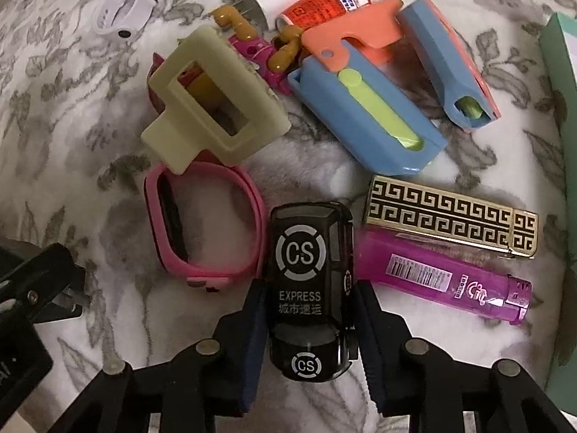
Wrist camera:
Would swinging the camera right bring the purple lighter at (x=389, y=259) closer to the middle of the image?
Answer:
yes
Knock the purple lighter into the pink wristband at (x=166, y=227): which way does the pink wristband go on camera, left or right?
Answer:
left
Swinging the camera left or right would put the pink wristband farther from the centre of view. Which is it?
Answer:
right
